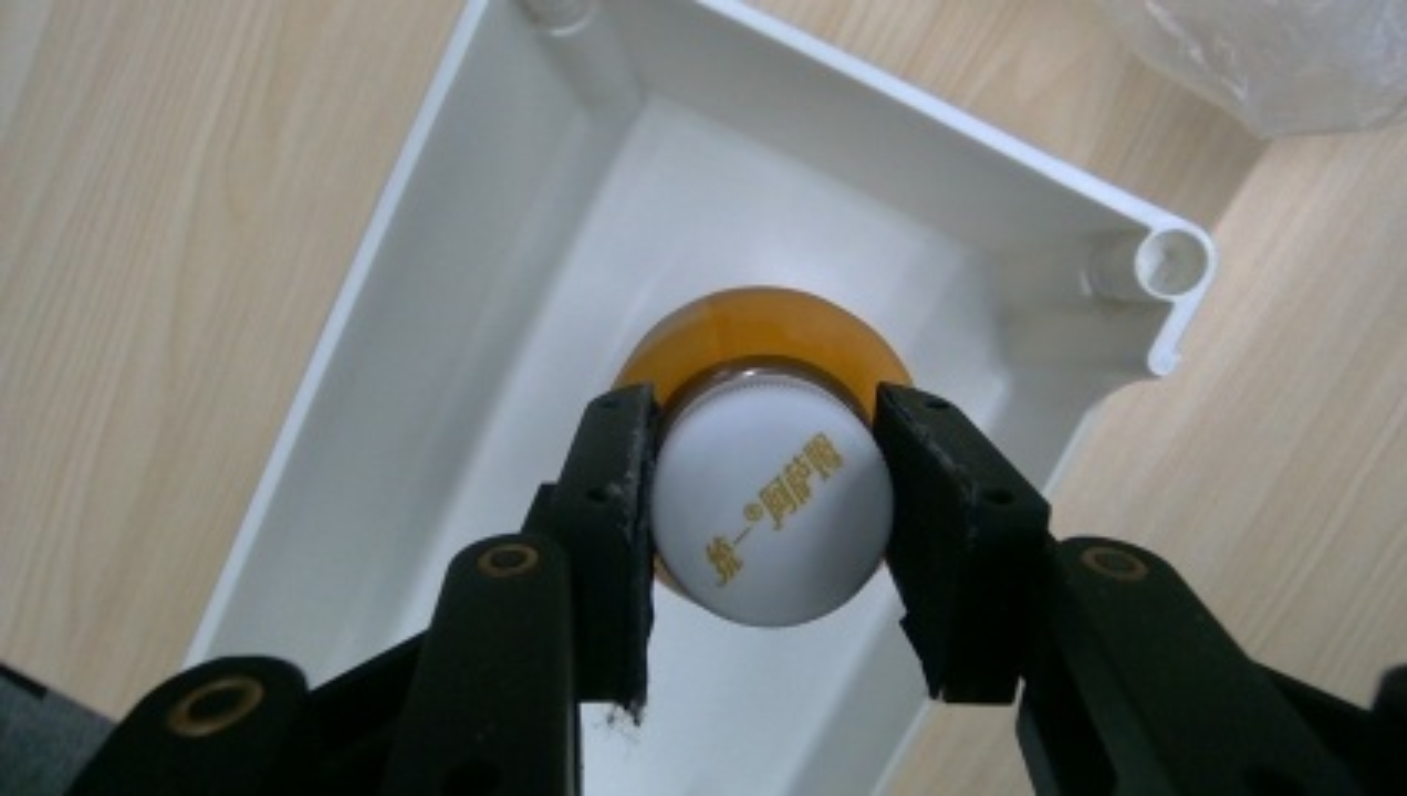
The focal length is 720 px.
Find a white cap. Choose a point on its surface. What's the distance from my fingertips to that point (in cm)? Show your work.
Where the fingertips would meet: at (765, 446), depth ≈ 11.4 cm
White cap: at (774, 495), depth ≈ 9.0 cm
Ahead = object depth - fingertip depth = 9.0 - 11.4 = -2.4 cm
Right of the fingertips ≈ -0.1 cm
Down from the fingertips ≈ 0.5 cm
Distance = √(ahead² + right² + down²) = √((-2.4)² + (-0.1)² + 0.5²) = 2.5 cm
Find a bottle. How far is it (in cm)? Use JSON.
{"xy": [748, 429], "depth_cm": 9.0}
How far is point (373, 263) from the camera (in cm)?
18.5
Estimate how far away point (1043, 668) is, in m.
0.072
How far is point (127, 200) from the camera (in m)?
0.270
